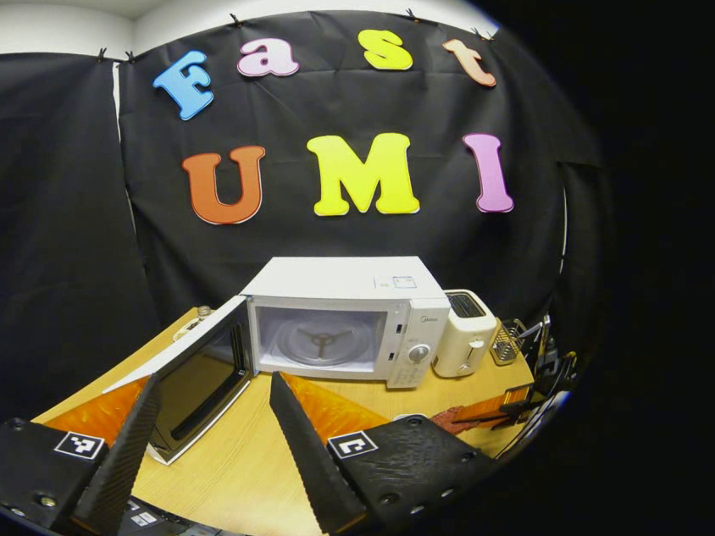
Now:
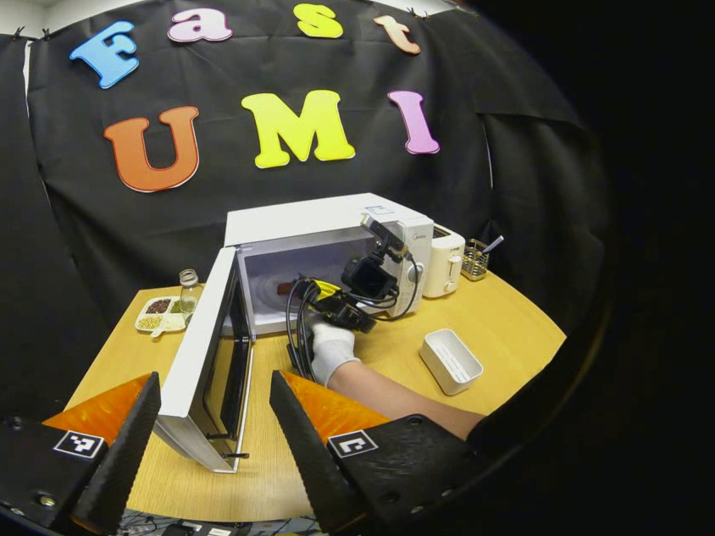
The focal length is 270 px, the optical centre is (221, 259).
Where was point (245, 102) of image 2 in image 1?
[310, 145]
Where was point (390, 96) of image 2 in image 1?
[466, 140]
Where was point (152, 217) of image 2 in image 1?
[216, 246]
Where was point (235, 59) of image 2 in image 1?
[302, 96]
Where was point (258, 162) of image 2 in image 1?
[317, 209]
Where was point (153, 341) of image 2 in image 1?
hidden
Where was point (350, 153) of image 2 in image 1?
[414, 208]
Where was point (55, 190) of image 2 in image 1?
[138, 208]
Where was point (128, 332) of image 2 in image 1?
[165, 341]
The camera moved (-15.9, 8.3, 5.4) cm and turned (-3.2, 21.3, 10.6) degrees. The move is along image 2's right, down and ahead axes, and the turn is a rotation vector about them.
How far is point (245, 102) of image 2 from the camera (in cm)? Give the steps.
In image 1: (310, 145)
Lens distortion: too large to triangulate
Estimated depth ≈ 72.6 cm
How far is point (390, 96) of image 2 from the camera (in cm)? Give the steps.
In image 1: (466, 140)
Lens distortion: too large to triangulate
Estimated depth ≈ 65.9 cm
